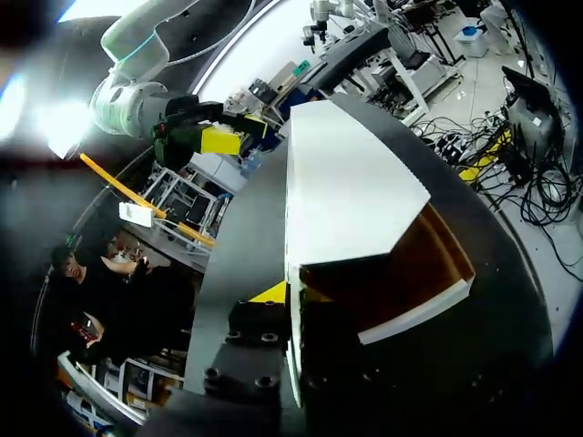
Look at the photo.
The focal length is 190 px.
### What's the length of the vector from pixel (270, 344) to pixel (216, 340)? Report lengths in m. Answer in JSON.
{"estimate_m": 0.35}

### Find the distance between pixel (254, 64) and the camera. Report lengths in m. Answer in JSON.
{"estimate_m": 3.45}

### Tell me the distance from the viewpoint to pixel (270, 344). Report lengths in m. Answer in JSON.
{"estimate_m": 0.06}

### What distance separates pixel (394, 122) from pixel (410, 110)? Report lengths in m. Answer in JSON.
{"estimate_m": 1.48}

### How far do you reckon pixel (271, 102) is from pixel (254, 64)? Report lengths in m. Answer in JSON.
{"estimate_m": 1.13}

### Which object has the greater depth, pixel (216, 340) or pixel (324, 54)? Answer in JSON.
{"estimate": "pixel (324, 54)"}

